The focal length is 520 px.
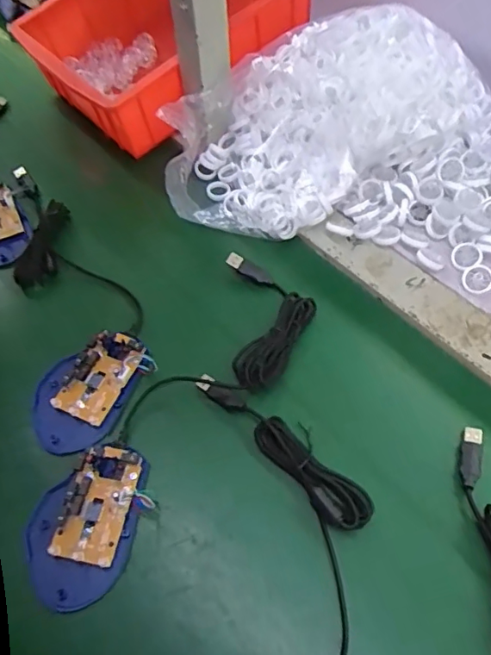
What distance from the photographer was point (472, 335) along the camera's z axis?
1.471ft

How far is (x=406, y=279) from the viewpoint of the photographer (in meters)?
0.48

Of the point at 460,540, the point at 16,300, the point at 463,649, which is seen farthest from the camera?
the point at 16,300

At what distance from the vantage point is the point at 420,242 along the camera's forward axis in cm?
49.7

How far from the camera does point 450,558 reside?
1.170 feet

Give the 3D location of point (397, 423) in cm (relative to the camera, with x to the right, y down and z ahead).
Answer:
(12.0, 7.6, 40.9)

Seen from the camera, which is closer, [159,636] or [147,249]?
[159,636]

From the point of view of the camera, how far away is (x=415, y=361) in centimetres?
43.8

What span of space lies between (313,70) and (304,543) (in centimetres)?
47.2

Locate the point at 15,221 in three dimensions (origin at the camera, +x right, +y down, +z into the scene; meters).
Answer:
(-0.239, -0.110, 0.537)

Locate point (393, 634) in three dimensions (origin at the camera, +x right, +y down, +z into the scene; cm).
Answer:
(9.5, 19.7, 33.2)

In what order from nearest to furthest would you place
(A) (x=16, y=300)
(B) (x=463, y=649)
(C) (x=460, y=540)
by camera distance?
(B) (x=463, y=649) → (C) (x=460, y=540) → (A) (x=16, y=300)

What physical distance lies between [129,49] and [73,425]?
0.49 m

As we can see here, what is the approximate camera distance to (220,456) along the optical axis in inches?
15.72

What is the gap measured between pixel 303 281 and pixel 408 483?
0.665 ft

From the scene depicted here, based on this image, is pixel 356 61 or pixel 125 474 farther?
pixel 356 61

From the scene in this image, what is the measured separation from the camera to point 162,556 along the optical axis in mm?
362

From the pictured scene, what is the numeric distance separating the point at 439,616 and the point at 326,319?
24.0 cm

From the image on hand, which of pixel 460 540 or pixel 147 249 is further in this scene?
pixel 147 249

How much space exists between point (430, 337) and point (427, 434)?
0.296 ft

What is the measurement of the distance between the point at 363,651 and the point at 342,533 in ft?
0.23

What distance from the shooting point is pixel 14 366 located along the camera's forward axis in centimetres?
51.9

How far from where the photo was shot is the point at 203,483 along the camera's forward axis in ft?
1.28
